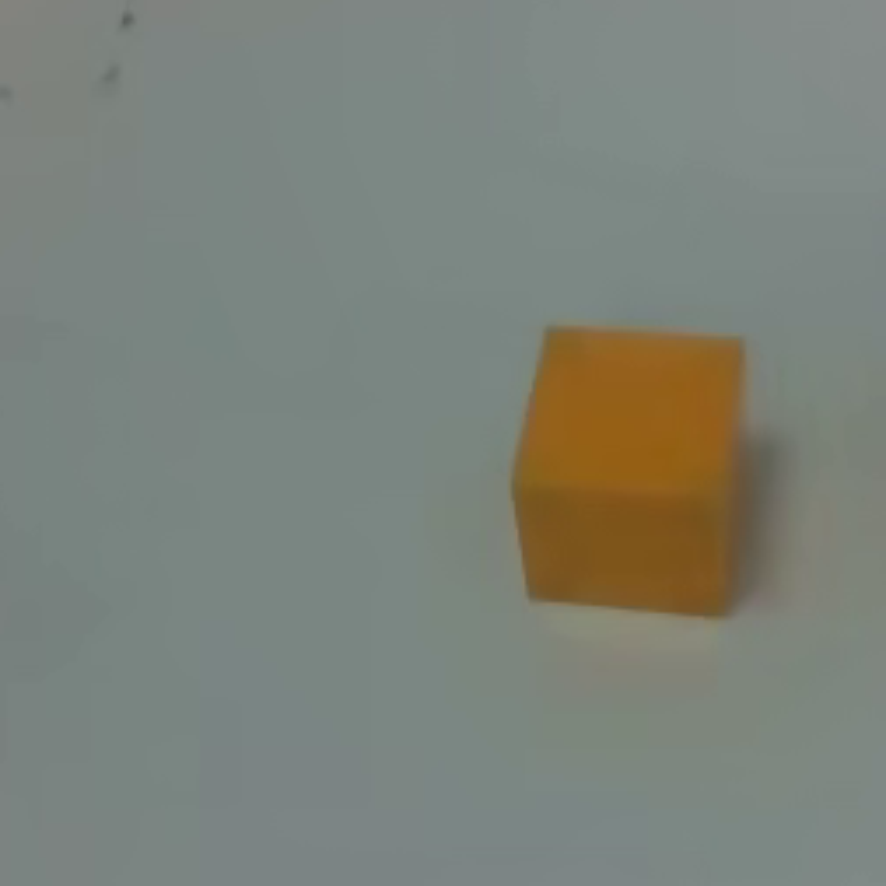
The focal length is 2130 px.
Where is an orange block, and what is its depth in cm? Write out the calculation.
Pixel: (628, 457)
Endpoints: (619, 603), (635, 333)
Size in the image = √((635 − 619)² + (603 − 333)²) = 270 px
Real size ≈ 5.3 cm
Depth = focal length × real size / size in the image = 2130 × 5.3 / 270 = 41.8 cm
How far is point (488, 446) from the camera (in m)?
0.453
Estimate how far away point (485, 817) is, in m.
0.397
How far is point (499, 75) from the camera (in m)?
0.526
